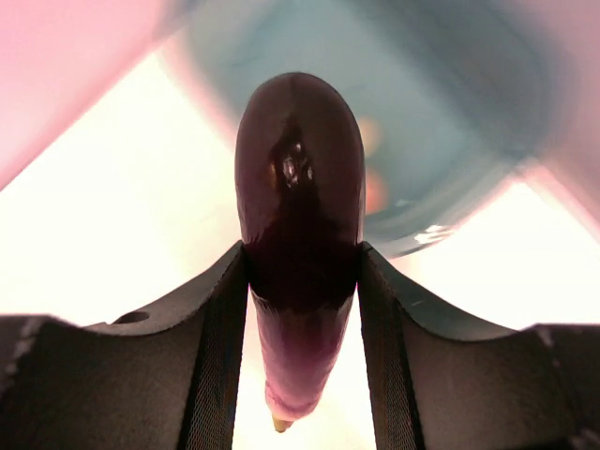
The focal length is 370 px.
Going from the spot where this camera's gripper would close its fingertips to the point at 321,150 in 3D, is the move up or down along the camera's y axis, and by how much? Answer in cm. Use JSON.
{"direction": "up", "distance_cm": 4.2}

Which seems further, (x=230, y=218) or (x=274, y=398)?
(x=230, y=218)

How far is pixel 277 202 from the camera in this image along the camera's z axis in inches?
4.92

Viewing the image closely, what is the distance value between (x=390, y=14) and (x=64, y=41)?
1.234 feet

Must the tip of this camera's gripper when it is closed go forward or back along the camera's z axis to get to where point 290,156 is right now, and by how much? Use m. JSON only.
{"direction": "back", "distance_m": 0.031}

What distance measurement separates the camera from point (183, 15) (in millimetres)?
462

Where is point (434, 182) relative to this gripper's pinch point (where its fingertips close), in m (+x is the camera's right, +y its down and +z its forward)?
(0.146, -0.067, 0.255)

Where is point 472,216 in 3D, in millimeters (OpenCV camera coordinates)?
(186, -13, 403)

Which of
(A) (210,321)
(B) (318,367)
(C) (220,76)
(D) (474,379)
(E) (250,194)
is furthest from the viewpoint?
(C) (220,76)

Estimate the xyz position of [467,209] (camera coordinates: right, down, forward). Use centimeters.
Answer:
(18.0, -2.0, 40.3)

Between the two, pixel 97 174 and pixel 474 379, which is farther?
pixel 97 174

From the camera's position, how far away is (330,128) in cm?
12.1

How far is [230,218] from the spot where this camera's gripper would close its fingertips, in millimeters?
312

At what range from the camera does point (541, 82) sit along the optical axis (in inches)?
12.23

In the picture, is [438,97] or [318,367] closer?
[318,367]

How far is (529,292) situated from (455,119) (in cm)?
20.5

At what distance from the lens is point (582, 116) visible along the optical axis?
0.984ft

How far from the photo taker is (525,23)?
0.283 meters

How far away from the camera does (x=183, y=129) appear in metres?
0.461

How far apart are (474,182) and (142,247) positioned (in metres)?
0.407

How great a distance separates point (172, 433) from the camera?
0.074 metres

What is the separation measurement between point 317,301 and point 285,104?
0.075 m

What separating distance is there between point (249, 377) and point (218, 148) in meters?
0.280

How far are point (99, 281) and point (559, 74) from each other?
0.540 m

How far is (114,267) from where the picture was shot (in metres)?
0.470

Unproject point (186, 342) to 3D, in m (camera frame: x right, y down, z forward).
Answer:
(-0.026, 0.025, 0.081)

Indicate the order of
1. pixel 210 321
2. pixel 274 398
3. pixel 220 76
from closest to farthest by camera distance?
pixel 210 321, pixel 274 398, pixel 220 76
